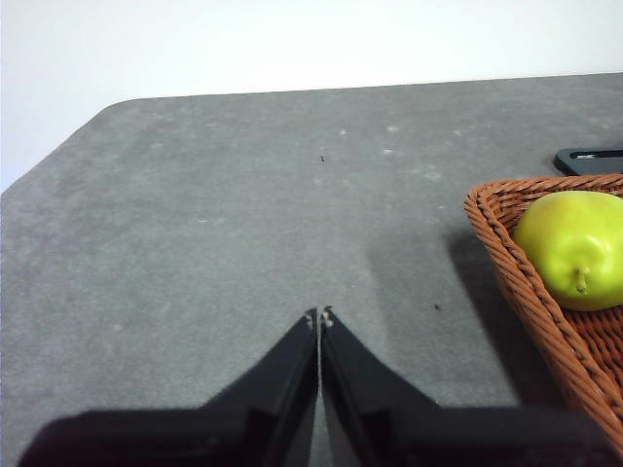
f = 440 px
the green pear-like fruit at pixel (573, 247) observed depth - 9.2 inches
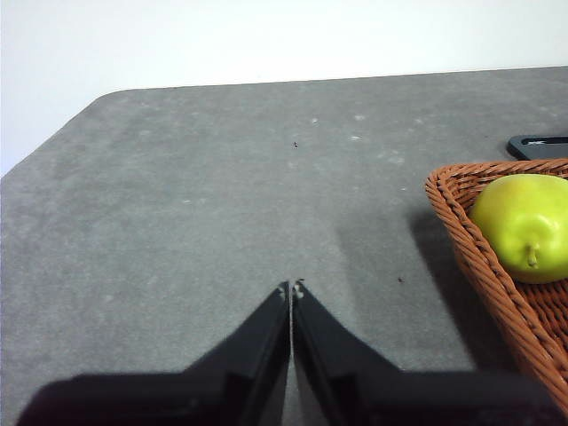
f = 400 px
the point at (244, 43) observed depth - 27.6 inches
